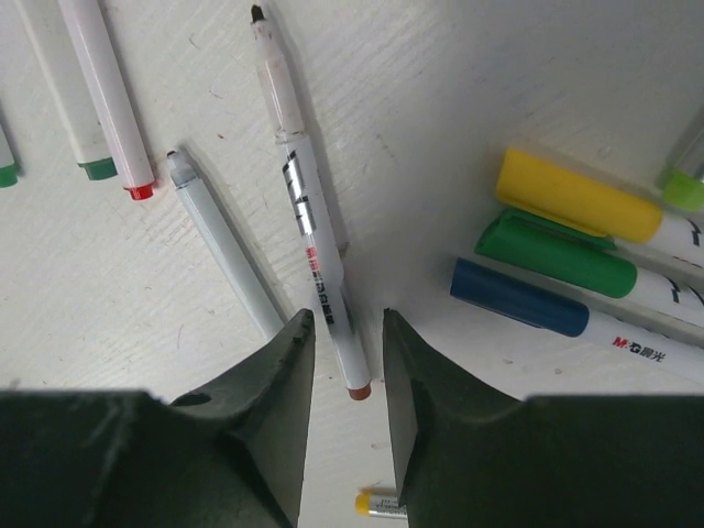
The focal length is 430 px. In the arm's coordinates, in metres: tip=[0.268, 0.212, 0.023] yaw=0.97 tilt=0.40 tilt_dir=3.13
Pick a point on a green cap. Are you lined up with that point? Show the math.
Green cap: at (521, 239)
Spot straight below the gripper: (349, 317)
Error right in the picture ≈ 0.049 m
Error up in the picture ≈ 0.040 m
Picture right, in the arm's axes = (cos(yaw), sin(yaw)) = (cos(0.97), sin(0.97)) = (0.565, 0.825)
Picture up, in the arm's axes = (-sin(yaw), cos(yaw)) = (-0.825, 0.565)
Move = error right · picture right + error up · picture up = 0.049 · (0.565, 0.825) + 0.040 · (-0.825, 0.565) = (-0.005, 0.063) m
New position = tip + move = (0.268, 0.212) + (-0.005, 0.063) = (0.263, 0.275) m
Distance to move = √((-0.005)² + 0.063²) = 0.063 m
Lined up (within 0.02 m)? 0.063 ≥ 0.02, so no
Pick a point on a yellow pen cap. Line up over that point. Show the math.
Yellow pen cap: at (534, 186)
Spot straight below the gripper: (349, 317)
Error right in the picture ≈ 0.050 m
Error up in the picture ≈ 0.055 m
Picture right, in the arm's axes = (cos(yaw), sin(yaw)) = (cos(0.97), sin(0.97)) = (0.565, 0.825)
Picture up, in the arm's axes = (-sin(yaw), cos(yaw)) = (-0.825, 0.565)
Move = error right · picture right + error up · picture up = 0.050 · (0.565, 0.825) + 0.055 · (-0.825, 0.565) = (-0.017, 0.072) m
New position = tip + move = (0.268, 0.212) + (-0.017, 0.072) = (0.251, 0.284) m
Distance to move = √((-0.017)² + 0.072²) = 0.074 m
Already lined up (within 0.02 m)? 0.074 ≥ 0.02, so no
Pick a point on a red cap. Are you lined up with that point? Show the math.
Red cap: at (140, 193)
Spot straight below the gripper: (349, 317)
Error right in the picture ≈ -0.068 m
Error up in the picture ≈ 0.042 m
Picture right, in the arm's axes = (cos(yaw), sin(yaw)) = (cos(0.97), sin(0.97)) = (0.565, 0.825)
Picture up, in the arm's axes = (-sin(yaw), cos(yaw)) = (-0.825, 0.565)
Move = error right · picture right + error up · picture up = -0.068 · (0.565, 0.825) + 0.042 · (-0.825, 0.565) = (-0.073, -0.032) m
New position = tip + move = (0.268, 0.212) + (-0.073, -0.032) = (0.195, 0.180) m
Distance to move = √((-0.073)² + (-0.032)²) = 0.080 m
Lined up (within 0.02 m)? 0.080 ≥ 0.02, so no
